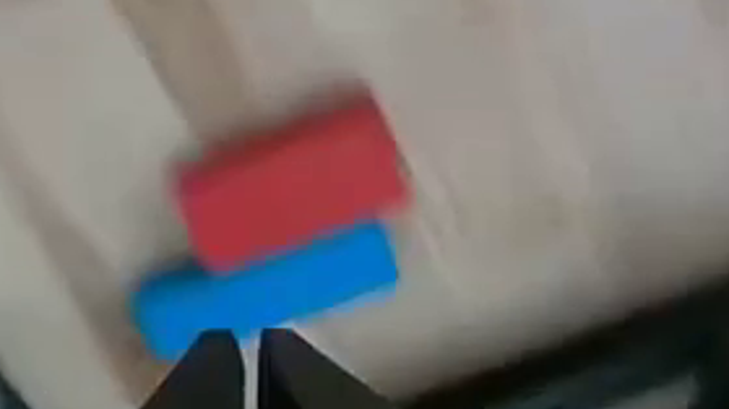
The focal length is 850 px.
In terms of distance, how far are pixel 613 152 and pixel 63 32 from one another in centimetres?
15.5

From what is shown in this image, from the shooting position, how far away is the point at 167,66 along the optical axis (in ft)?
0.725

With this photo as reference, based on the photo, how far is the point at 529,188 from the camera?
258 mm

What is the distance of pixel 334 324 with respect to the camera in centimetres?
27.0

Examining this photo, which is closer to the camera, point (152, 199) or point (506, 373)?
point (152, 199)

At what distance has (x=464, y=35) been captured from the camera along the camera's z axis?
0.232 metres

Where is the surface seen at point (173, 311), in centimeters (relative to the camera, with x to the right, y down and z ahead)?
(-5.6, 3.1, 24.4)

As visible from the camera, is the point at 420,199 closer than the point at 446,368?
Yes

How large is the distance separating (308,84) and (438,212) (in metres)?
0.056

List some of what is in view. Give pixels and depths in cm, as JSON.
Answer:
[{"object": "red block", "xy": [295, 178], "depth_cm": 22.7}, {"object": "blue block", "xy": [264, 287], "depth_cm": 24.3}]

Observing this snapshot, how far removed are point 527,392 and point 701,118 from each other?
9.4 cm

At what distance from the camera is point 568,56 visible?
240 mm

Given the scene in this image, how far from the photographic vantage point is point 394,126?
241 mm

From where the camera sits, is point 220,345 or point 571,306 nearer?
point 220,345

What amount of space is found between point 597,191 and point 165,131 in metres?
0.125

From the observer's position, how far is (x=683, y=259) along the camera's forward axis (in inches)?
10.96

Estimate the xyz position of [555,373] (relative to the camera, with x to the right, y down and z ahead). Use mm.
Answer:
(57, 53, 279)

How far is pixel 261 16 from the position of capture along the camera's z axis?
22.0 centimetres
